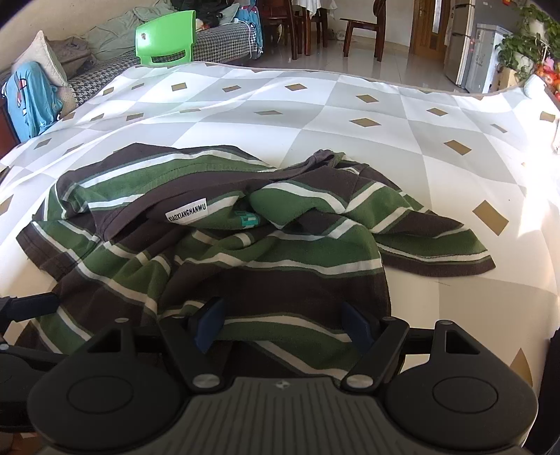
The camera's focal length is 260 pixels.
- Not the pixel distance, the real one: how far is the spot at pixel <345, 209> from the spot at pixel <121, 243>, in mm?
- roughly 162 mm
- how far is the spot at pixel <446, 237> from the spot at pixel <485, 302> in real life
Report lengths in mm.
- roughly 65 mm
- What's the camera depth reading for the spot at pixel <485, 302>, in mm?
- roughly 158 mm
